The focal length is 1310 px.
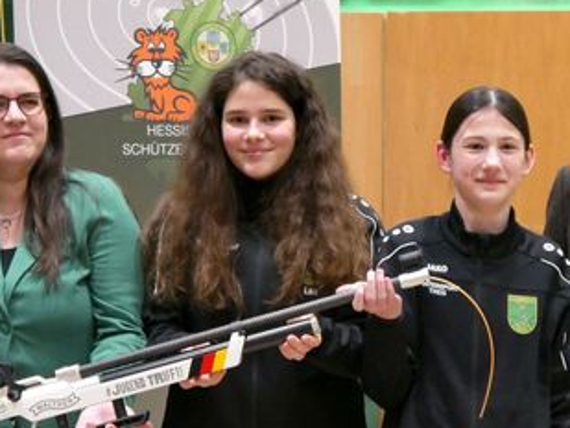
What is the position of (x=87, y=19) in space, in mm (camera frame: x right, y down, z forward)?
(-601, -592, 4039)

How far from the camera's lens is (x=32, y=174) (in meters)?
2.60

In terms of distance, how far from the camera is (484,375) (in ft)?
7.96

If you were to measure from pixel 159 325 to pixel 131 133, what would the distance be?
1603 millimetres

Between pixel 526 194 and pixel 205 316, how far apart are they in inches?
172

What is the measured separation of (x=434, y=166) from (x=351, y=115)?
0.51 m

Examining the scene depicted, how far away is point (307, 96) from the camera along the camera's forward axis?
8.48 ft

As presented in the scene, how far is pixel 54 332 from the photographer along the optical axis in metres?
2.48

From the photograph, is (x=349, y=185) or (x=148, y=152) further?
(x=148, y=152)

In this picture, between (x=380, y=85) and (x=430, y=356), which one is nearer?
(x=430, y=356)

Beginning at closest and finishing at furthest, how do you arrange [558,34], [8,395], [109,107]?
[8,395] → [109,107] → [558,34]

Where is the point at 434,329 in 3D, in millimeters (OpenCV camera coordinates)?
(283, 218, 2466)

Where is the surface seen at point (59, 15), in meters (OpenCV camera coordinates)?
(-0.68, -0.60, 4.02)

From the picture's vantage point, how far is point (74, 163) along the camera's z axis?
13.3 feet

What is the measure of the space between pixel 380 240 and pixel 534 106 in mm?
4248

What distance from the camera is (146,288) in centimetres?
260

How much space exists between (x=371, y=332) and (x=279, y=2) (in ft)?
6.53

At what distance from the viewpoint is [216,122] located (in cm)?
260

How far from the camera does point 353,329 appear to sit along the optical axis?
2.45 meters

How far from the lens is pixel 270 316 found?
90.8 inches

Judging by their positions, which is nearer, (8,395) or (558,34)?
(8,395)

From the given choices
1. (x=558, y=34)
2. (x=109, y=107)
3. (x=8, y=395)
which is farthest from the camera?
(x=558, y=34)

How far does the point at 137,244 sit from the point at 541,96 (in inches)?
173
